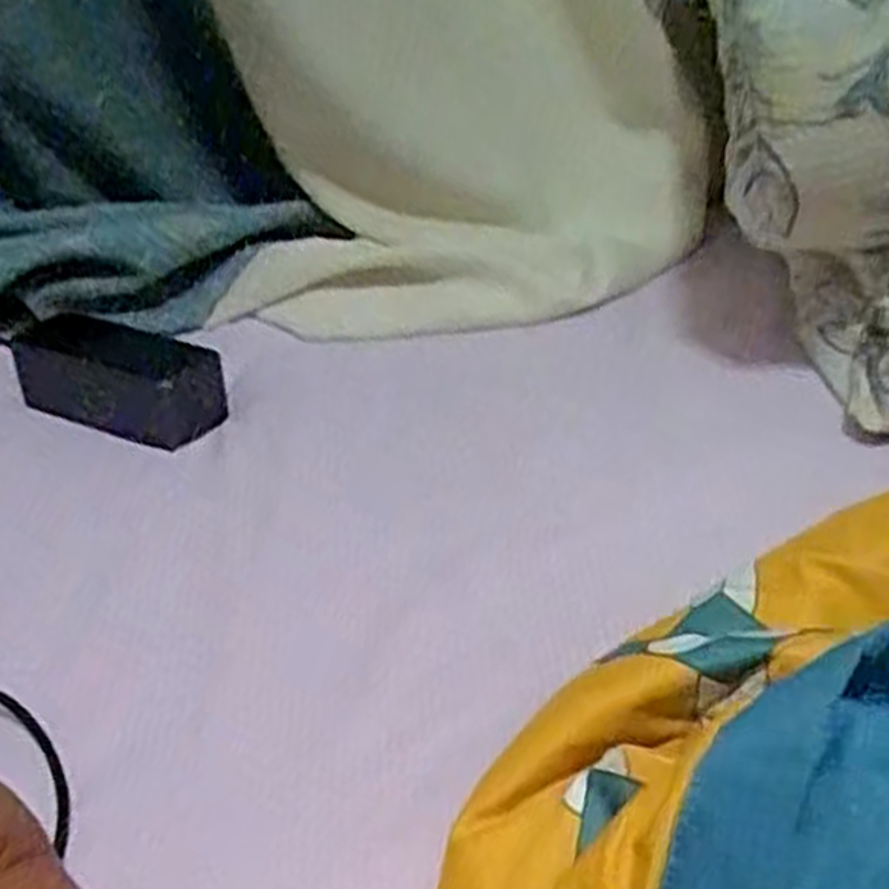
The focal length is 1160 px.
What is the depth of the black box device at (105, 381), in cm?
71.6
